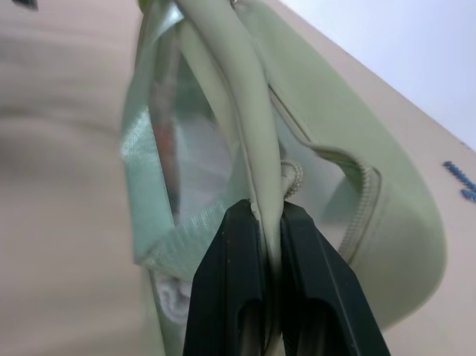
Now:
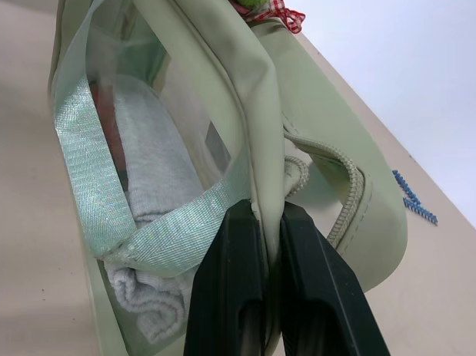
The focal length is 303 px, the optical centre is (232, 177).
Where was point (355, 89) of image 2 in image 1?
[393, 82]
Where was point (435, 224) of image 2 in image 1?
out of view
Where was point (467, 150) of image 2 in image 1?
out of view
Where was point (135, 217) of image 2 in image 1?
hidden
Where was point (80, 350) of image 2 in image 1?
out of view
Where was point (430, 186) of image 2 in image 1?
out of view
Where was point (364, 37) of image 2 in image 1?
[394, 29]
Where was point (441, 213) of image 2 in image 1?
out of view
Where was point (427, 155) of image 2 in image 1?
out of view
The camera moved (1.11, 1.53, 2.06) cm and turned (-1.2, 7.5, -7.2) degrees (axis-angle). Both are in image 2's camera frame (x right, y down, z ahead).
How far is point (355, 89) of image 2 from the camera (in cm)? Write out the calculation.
In image 1: (393, 82)
Lens distortion: small
Without the rotation = (393, 82) rotated by (1.2, -7.5, 7.2) degrees = (356, 98)
Parallax in y = 98 - 89 = 9 px, too small to triangulate
Depth by eye ≈ 65.8 cm
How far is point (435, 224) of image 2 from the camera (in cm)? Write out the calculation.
In image 1: out of view, so can't triangulate
Depth by eye ≈ 48.6 cm
